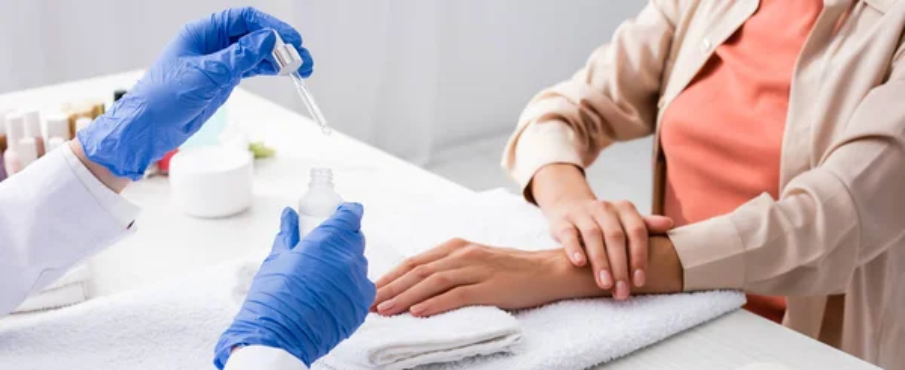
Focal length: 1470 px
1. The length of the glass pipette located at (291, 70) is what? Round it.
0.1 meters.
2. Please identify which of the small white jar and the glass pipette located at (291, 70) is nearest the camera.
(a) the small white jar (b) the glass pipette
(b)
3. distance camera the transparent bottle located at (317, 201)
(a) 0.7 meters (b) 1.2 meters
(b)
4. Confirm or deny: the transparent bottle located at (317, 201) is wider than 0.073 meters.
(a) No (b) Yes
(a)
